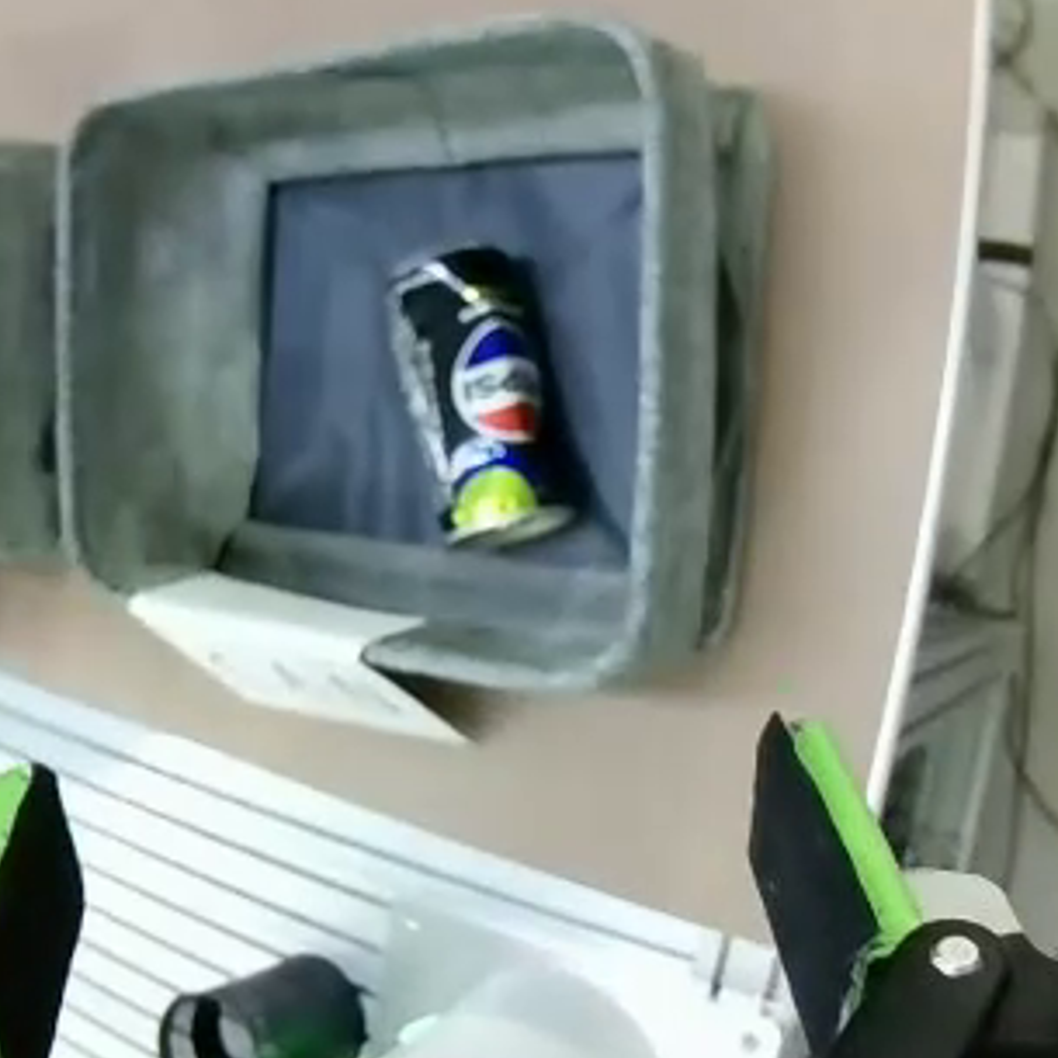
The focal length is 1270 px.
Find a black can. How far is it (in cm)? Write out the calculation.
Position in the image: (463, 310)
Endpoints: (449, 251), (514, 542)
Size in the image = √((514 − 449)² + (542 − 251)²) = 298 px
Physical size ≈ 11.6 cm
Depth = focal length × physical size / size in the image = 1270 × 11.6 / 298 = 49.4 cm
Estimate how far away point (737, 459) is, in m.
0.455
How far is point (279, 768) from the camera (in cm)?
59.5
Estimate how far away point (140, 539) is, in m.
0.594
